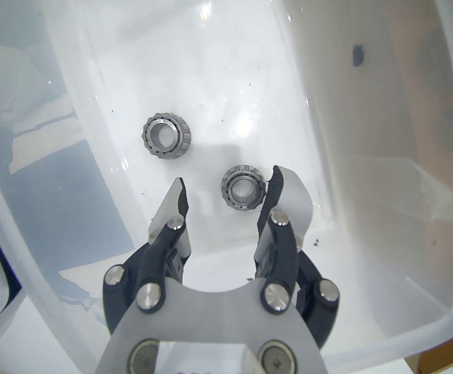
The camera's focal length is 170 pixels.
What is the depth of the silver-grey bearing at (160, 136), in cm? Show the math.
Real size: about 3.8 cm
Edges: (142, 136), (190, 136)
Apparent size = 190 - 142 = 48 px
Depth = focal length * real size / apparent size = 170 * 3.8 / 48 = 13.5 cm
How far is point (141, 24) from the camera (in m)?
0.132
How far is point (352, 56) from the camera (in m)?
0.085
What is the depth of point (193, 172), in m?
0.153
